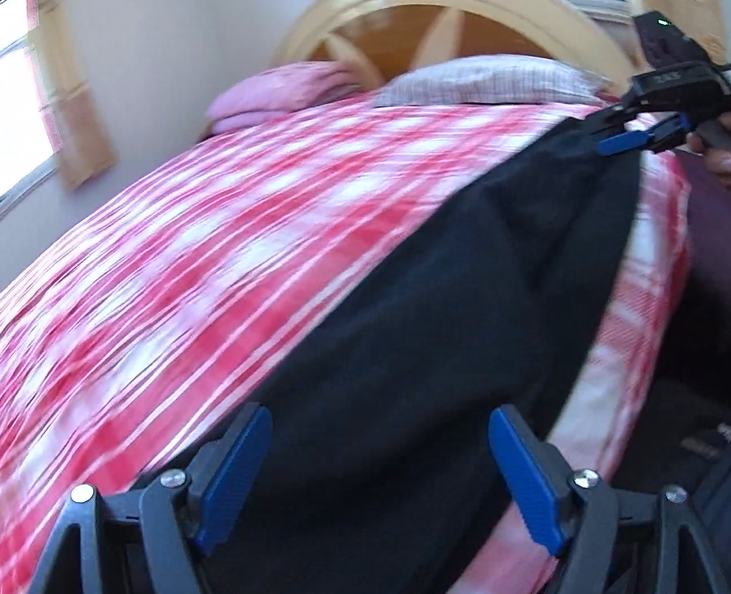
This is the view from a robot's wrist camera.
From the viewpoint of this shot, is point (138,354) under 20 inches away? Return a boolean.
true

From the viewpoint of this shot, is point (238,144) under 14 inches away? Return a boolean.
false

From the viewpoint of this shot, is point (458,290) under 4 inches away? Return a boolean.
false

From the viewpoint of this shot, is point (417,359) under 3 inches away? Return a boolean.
false

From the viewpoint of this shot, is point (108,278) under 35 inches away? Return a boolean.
true

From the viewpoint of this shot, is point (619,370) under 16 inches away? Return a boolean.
true

